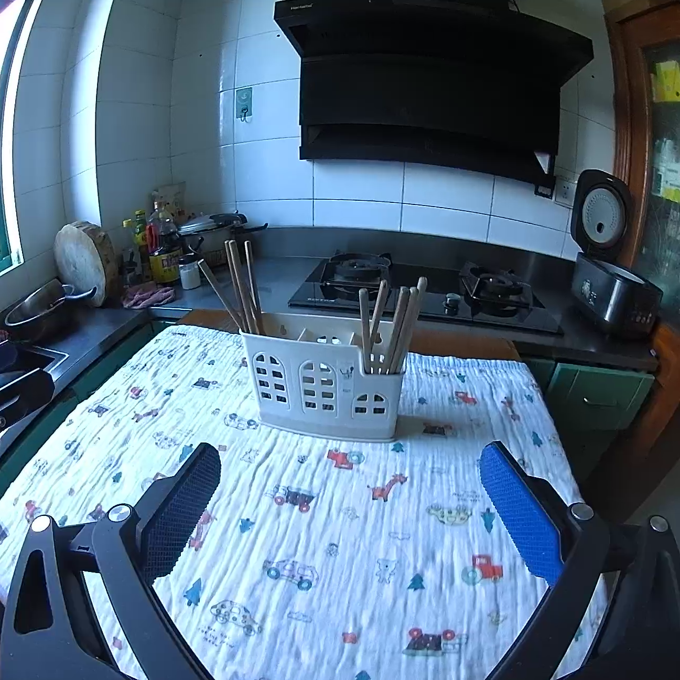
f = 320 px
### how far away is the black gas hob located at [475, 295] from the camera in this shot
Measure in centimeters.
87.1

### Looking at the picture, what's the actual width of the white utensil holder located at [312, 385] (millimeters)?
184

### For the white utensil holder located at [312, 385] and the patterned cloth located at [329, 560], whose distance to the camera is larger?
white utensil holder

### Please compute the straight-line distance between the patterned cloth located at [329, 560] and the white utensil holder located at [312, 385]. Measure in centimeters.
19.6

